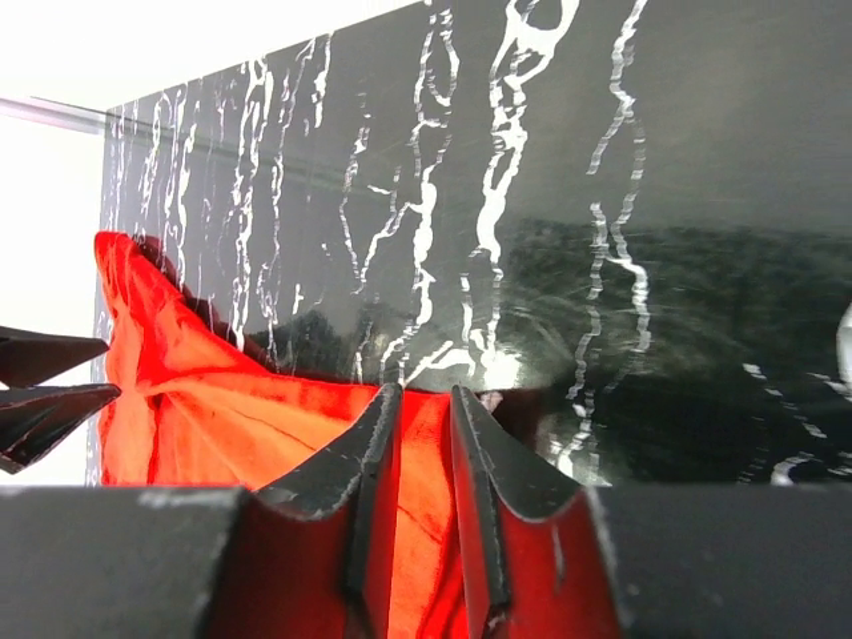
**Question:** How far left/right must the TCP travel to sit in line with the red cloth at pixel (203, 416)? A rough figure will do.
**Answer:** Left by 15 cm

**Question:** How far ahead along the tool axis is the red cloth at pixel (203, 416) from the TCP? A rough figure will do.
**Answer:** 9 cm

